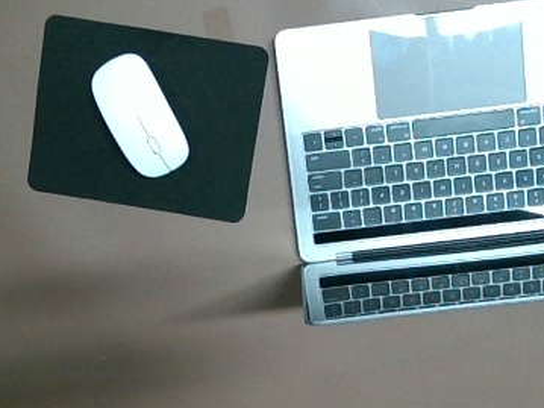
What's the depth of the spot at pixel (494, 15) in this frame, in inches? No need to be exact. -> 21
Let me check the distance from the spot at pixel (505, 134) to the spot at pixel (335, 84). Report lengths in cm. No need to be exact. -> 16
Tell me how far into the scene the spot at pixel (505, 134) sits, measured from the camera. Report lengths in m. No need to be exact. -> 0.53
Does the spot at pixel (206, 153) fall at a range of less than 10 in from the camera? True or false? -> False
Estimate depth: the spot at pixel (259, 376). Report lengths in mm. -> 567
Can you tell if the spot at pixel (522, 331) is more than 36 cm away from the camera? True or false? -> True
